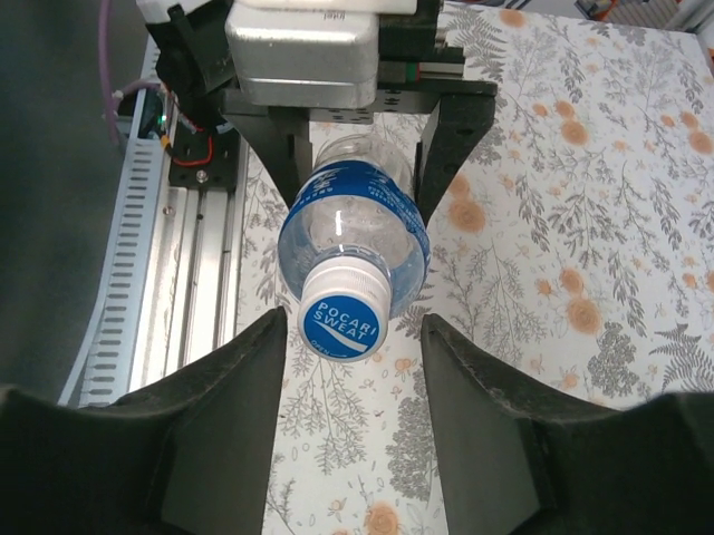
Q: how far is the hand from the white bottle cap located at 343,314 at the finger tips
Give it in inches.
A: My estimate: 0.6 in.
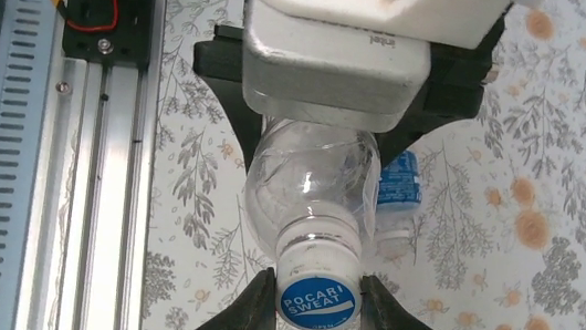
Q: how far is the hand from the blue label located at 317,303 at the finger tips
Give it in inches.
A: My estimate: 1.5 in.
